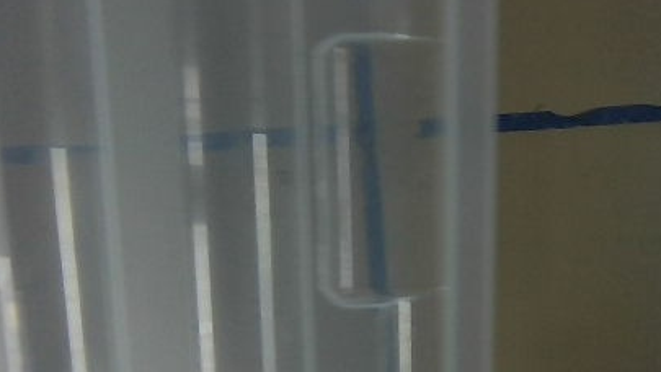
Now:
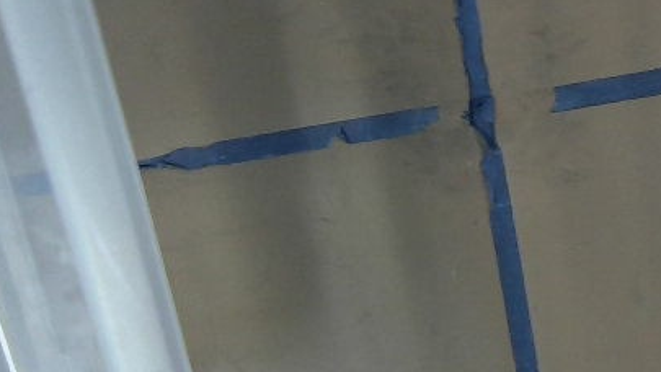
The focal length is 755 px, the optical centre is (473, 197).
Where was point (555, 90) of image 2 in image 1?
[421, 122]
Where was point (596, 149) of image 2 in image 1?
[447, 167]
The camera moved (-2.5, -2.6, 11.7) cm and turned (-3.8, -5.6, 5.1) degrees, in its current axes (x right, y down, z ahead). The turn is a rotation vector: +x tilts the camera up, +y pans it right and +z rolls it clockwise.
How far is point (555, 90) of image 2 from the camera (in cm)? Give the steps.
In image 1: (421, 122)
Lens distortion: small
Without the rotation = (421, 122) rotated by (3.8, 5.6, -5.1) degrees = (486, 73)
Parallax in x = 486 - 555 = -69 px
Pixels from centre = 486 - 473 = 13 px
Depth = (focal length × move right - pixels from centre × move ahead) / parallax = (755 × (-2.5) - 13 × 11.7) / (-69) = (-1887.5 - 152.1) / (-69) = -2039.6 / (-69) = 29.6 cm
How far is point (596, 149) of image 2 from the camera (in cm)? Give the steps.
In image 1: (447, 167)
Lens distortion: small
Without the rotation = (447, 167) rotated by (3.8, 5.6, -5.1) degrees = (516, 116)
Parallax in x = 516 - 596 = -80 px
Pixels from centre = 516 - 473 = 43 px
Depth = (focal length × move right - pixels from centre × move ahead) / parallax = (755 × (-2.5) - 43 × 11.7) / (-80) = (-1887.5 - 503.1) / (-80) = -2390.6 / (-80) = 29.9 cm
